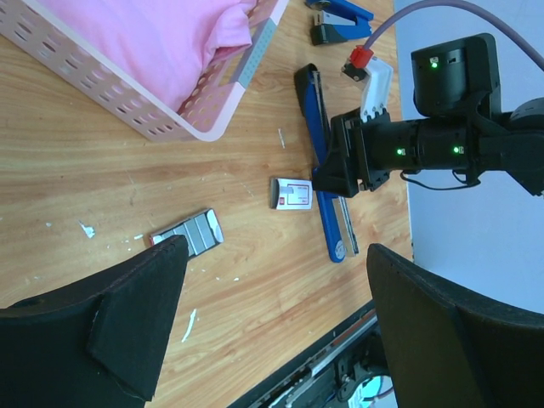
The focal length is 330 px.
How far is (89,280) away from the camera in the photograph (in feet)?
0.303

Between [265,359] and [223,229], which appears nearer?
[223,229]

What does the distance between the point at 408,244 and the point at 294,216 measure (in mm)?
381

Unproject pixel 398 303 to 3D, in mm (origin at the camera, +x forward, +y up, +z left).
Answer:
(110, -32, -40)

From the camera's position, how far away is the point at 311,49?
479 millimetres

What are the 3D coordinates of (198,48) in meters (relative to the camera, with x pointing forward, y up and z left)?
(0.292, 0.140, 0.070)

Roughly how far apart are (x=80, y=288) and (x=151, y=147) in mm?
245

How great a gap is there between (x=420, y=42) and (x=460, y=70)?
524 millimetres

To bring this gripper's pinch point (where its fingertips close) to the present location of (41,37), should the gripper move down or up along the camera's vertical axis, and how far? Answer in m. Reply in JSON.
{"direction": "up", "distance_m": 0.125}

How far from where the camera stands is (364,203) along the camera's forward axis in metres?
0.584

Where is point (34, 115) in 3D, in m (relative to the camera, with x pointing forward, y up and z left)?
(0.243, 0.068, 0.180)

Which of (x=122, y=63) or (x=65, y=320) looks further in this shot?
(x=122, y=63)

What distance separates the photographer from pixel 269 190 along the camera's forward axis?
16.46 inches

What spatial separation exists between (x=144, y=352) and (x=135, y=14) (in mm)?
246

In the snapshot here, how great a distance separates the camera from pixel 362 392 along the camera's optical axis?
574 mm

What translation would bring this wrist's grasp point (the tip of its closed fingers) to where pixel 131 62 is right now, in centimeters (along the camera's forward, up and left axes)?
(10.0, 12.8, 11.0)

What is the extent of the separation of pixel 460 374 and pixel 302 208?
373 millimetres

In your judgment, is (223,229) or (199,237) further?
(223,229)

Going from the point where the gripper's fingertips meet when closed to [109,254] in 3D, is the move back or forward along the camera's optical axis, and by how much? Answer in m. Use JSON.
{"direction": "forward", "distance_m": 0.132}

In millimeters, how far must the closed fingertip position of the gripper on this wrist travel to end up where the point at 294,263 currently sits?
310

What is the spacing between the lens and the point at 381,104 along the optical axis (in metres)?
0.397

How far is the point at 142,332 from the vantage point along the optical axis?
0.103 metres

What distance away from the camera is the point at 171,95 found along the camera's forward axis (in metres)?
0.281

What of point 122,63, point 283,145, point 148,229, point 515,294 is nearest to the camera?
point 122,63

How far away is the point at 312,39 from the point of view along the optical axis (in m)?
0.475

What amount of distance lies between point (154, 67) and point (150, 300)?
0.218 meters

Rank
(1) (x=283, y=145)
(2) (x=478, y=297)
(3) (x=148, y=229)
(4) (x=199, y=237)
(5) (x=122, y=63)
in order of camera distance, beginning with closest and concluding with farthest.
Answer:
(2) (x=478, y=297) → (5) (x=122, y=63) → (3) (x=148, y=229) → (4) (x=199, y=237) → (1) (x=283, y=145)
